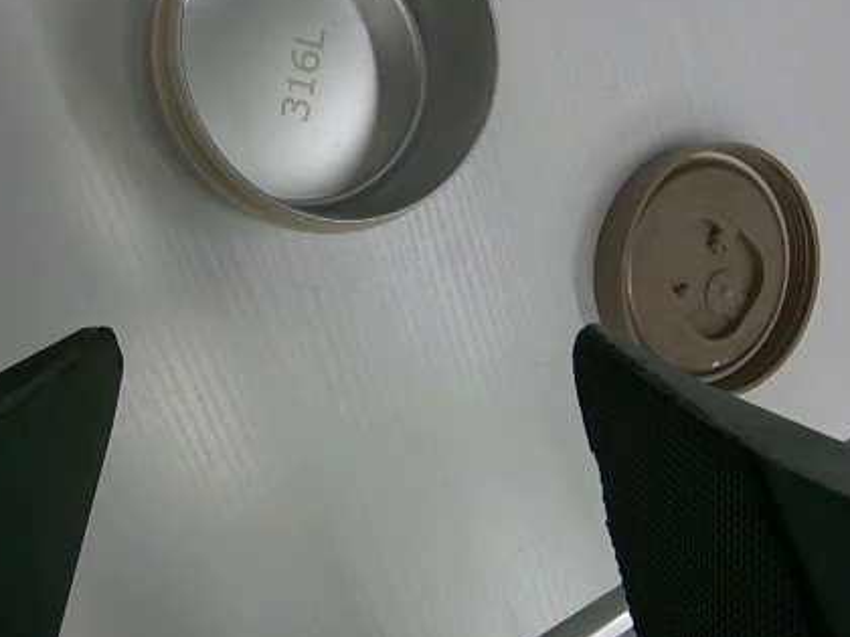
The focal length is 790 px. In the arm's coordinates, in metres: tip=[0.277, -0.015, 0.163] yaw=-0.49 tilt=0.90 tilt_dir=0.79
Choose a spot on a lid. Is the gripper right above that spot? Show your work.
Lid: at (709, 239)
Where the gripper would land: (209, 290)
Offset right in the picture ≈ 0.232 m
Offset up in the picture ≈ 0.016 m
Picture right, in the arm's axes = (cos(yaw), sin(yaw)) = (cos(-0.49), sin(-0.49)) = (0.882, -0.471)
Picture up, in the arm's axes = (-sin(yaw), cos(yaw)) = (0.471, 0.882)
Move = offset right · picture right + offset up · picture up = 0.232 · (0.882, -0.471) + 0.016 · (0.471, 0.882) = (0.212, -0.095) m
New position = tip + move = (0.277, -0.015) + (0.212, -0.095) = (0.489, -0.110) m
Distance to move = √(0.212² + (-0.095)²) = 0.232 m
Lined up (within 0.02 m)? 0.232 ≥ 0.02, so no
